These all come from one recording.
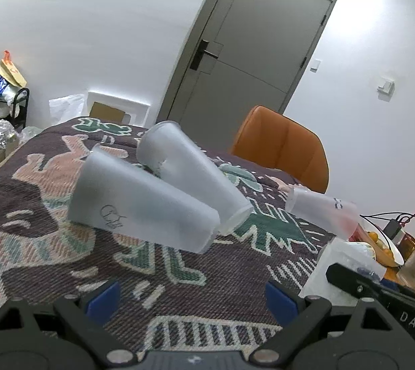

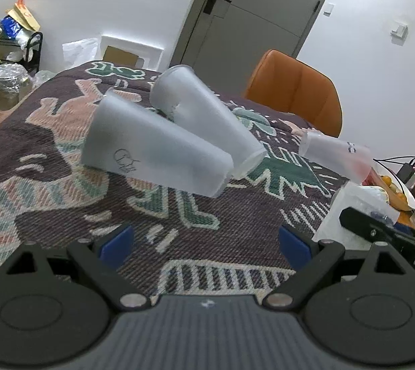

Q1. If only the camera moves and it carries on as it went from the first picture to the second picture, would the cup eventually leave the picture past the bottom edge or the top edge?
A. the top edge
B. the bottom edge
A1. A. the top edge

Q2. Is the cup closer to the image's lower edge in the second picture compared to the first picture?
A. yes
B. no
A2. B. no

